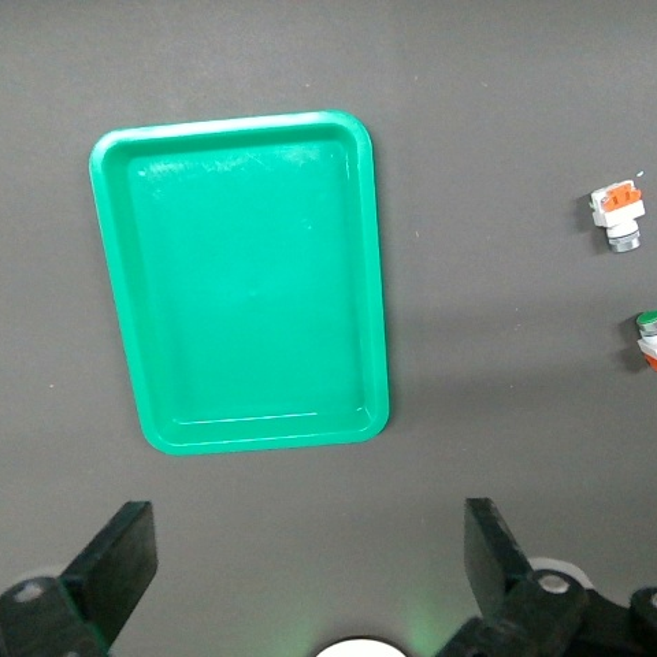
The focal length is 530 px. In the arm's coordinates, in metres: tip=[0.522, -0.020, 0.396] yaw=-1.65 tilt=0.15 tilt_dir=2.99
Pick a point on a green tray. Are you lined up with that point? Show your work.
Green tray: at (233, 127)
Going straight down, the gripper lands at: (339, 303)
Gap right in the image: about -0.094 m
Gap up in the image: about 0.170 m
Image right, in the arm's axes = (cos(yaw), sin(yaw)) = (cos(-1.65), sin(-1.65)) = (-0.079, -0.997)
Image up, in the arm's axes = (-sin(yaw), cos(yaw)) = (0.997, -0.079)
Move = gap right * image right + gap up * image up = -0.094 * (-0.079, -0.997) + 0.170 * (0.997, -0.079) = (0.177, 0.080) m
New position = tip + move = (0.522, -0.020) + (0.177, 0.080) = (0.699, 0.060) m
Distance to move = sqrt(0.177^2 + 0.080^2) = 0.194 m
Lined up (within 0.02 m)? 0.194 >= 0.02, so no
